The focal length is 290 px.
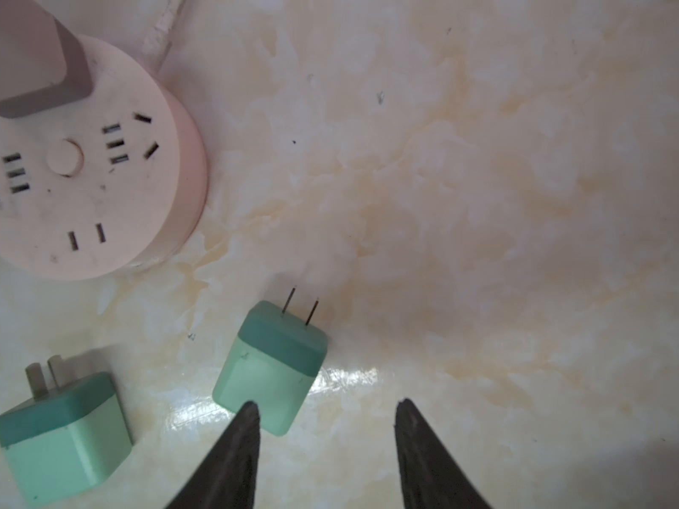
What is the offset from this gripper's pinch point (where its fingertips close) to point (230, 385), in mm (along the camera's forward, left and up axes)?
(32, 45, -5)

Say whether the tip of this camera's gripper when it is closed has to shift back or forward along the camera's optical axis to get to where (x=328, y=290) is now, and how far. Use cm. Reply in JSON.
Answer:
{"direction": "forward", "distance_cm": 6.0}

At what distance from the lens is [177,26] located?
0.146m

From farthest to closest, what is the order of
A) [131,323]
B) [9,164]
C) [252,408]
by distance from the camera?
[131,323] → [9,164] → [252,408]

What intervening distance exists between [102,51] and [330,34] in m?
0.106

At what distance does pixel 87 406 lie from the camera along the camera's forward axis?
13.0 cm

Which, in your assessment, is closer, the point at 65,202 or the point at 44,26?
the point at 44,26

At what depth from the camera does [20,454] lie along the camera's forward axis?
12.3cm

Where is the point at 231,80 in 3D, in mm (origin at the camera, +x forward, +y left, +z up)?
(149, 58, 86)

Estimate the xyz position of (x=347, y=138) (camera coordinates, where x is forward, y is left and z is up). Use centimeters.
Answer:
(15.3, -0.4, 5.8)

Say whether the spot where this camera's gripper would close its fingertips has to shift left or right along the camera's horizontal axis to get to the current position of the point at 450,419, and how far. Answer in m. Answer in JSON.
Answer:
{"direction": "right", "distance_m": 0.065}

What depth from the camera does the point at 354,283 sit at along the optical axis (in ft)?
0.509

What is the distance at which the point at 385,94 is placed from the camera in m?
0.154

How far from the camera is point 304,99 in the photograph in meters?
0.151

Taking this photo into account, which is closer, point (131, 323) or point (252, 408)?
point (252, 408)

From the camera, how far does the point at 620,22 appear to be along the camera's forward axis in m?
0.160

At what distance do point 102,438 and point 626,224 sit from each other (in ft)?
0.949

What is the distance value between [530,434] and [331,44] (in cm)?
22.6

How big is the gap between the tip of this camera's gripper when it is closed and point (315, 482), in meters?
0.092

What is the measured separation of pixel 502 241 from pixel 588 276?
50 mm

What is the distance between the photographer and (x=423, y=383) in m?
0.159

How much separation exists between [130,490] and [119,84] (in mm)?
195

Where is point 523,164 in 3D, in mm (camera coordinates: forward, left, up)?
(159, -98, 45)

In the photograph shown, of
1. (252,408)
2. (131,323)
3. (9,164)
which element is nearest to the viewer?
(252,408)

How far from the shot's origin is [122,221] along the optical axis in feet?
0.396

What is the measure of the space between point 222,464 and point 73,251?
11.5cm

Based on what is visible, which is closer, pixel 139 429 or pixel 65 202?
pixel 65 202
